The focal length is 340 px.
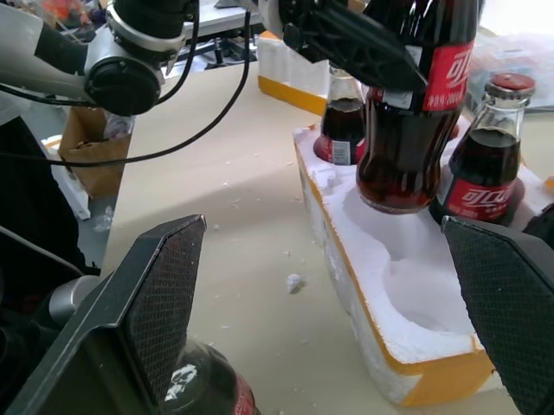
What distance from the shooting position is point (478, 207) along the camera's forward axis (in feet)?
0.824

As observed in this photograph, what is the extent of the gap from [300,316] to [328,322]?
0.025m

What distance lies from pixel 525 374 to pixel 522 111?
205 millimetres

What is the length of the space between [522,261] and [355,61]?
5.21 inches

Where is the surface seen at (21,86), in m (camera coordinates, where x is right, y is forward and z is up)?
(-0.232, 0.307, 0.110)

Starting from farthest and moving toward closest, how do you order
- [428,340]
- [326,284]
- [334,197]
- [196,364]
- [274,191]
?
[274,191] > [326,284] > [334,197] > [428,340] > [196,364]

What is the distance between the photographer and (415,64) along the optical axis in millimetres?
166

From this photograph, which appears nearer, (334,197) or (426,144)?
(426,144)

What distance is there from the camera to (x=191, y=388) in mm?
145

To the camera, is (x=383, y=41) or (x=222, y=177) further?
(x=222, y=177)

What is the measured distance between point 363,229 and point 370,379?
116mm

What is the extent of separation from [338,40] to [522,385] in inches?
6.15

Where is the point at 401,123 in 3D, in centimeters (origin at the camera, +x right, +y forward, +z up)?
(7.0, 19.1, 4.6)

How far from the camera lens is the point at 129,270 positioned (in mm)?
66

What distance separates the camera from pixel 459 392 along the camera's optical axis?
0.225 metres

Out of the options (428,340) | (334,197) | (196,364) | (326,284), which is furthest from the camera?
(326,284)

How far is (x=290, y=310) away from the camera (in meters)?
0.312

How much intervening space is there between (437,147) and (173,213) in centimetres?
32.0

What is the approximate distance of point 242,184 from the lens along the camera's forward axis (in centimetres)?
45.2

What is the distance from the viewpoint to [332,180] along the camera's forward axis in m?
0.282

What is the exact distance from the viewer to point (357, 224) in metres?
0.260

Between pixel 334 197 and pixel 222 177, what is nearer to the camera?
pixel 334 197

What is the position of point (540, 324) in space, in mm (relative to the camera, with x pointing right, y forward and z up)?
(50, 64, -22)
